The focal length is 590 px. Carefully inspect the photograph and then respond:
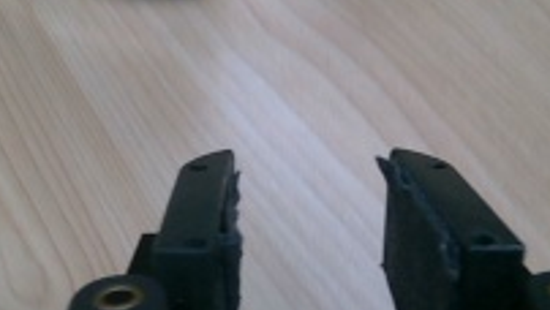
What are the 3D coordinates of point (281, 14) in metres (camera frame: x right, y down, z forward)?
(0.002, -0.053, 0.222)

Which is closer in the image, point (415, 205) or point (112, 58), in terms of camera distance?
point (415, 205)

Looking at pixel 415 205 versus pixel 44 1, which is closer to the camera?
pixel 415 205

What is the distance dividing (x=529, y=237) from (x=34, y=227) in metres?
0.155

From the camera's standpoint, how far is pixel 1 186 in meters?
0.174

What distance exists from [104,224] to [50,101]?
47mm

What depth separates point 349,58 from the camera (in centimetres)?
21.8

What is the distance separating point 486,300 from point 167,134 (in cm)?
13.4

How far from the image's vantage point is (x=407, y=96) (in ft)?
0.703

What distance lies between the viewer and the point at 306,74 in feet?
0.693

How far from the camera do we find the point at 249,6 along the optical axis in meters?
0.222

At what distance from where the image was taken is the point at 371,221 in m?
0.189

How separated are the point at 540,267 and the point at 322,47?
0.105 m

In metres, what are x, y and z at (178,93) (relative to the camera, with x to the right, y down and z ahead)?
(-0.033, -0.021, 0.199)

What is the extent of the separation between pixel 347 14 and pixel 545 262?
0.113 meters

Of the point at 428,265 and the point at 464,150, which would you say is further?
the point at 464,150

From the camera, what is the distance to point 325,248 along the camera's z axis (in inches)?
7.15

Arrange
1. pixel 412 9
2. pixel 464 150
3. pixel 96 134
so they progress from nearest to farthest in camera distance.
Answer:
pixel 96 134 → pixel 464 150 → pixel 412 9

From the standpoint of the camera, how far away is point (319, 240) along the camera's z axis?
0.183 meters

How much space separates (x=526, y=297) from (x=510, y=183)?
0.143 m

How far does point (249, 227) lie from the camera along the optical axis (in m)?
0.181

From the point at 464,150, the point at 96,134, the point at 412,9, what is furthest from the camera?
the point at 412,9

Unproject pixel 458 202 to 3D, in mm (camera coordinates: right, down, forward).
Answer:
(26, 7, 84)
